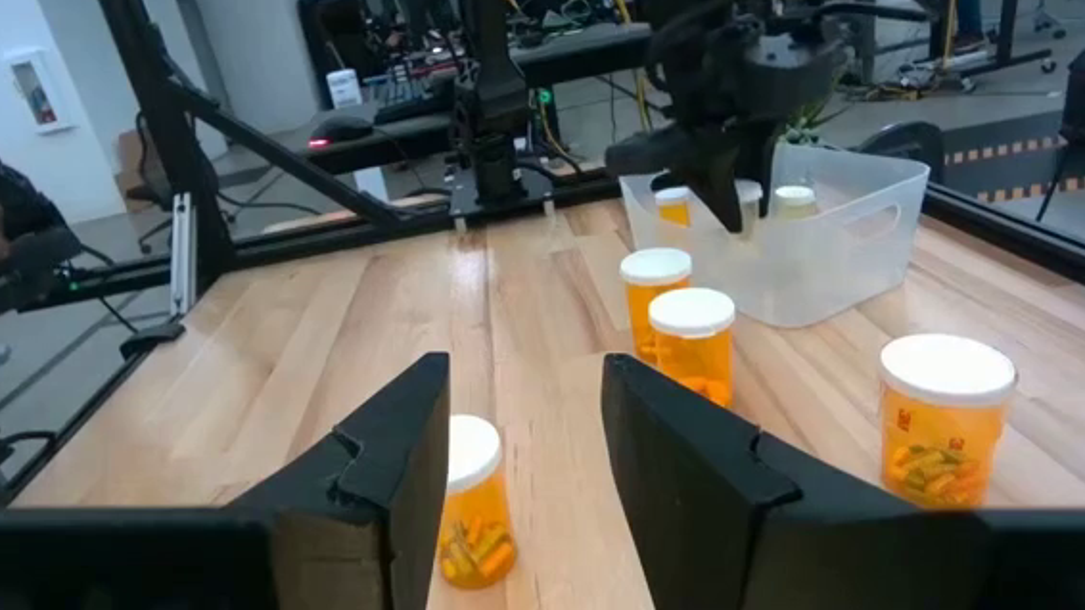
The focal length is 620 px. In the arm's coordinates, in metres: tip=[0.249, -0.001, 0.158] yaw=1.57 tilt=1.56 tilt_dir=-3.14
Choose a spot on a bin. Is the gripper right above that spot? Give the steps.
Bin: at (844, 227)
Spot straight below the gripper: below the image
Gap right in the image ≈ 0.209 m
Gap up in the image ≈ 0.282 m
Image right, in the arm's axes = (cos(yaw), sin(yaw)) = (cos(1.57), sin(1.57)) = (0.001, 1.000)
Image up, in the arm's axes = (-sin(yaw), cos(yaw)) = (-1.000, 0.001)
Move = gap right * image right + gap up * image up = 0.209 * (0.001, 1.000) + 0.282 * (-1.000, 0.001) = (-0.282, 0.209) m
New position = tip + move = (0.249, -0.001) + (-0.282, 0.209) = (-0.033, 0.208) m
Distance to move = sqrt((-0.282)^2 + 0.209^2) = 0.351 m
Lined up (within 0.02 m)? 0.351 >= 0.02, so no
